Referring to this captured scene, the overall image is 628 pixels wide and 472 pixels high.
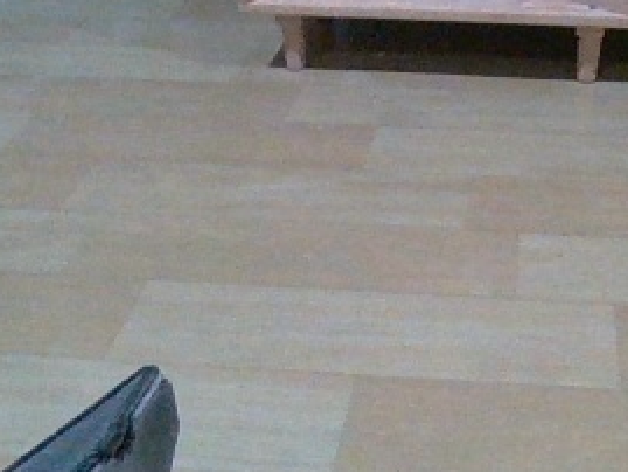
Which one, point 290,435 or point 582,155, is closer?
point 290,435

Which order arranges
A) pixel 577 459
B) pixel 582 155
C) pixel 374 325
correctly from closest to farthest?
1. pixel 577 459
2. pixel 374 325
3. pixel 582 155

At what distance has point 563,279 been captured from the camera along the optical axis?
3.127 ft

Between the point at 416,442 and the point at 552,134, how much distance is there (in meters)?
0.582

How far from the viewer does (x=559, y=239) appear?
1.014 m

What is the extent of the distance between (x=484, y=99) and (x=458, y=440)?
66.4 centimetres

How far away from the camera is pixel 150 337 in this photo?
92.8cm

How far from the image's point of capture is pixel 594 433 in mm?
776

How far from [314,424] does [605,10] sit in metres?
0.838

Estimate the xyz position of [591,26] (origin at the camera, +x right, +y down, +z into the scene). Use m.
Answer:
(0.410, -0.309, 1.329)

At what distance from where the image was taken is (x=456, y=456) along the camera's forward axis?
2.527ft

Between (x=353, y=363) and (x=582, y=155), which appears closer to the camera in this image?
(x=353, y=363)

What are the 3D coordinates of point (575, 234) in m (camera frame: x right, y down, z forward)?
(0.294, -0.001, 1.021)

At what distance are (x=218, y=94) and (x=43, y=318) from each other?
0.520m

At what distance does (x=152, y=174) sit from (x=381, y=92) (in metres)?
0.361

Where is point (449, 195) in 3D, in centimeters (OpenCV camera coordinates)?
(16.3, -4.9, 110.6)

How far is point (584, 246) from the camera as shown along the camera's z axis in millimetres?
998

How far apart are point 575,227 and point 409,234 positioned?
0.188 metres

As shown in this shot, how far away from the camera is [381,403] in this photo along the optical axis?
829 millimetres

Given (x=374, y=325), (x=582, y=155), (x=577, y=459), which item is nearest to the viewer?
(x=577, y=459)

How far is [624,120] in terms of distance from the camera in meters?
1.240

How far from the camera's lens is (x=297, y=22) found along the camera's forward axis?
55.99 inches
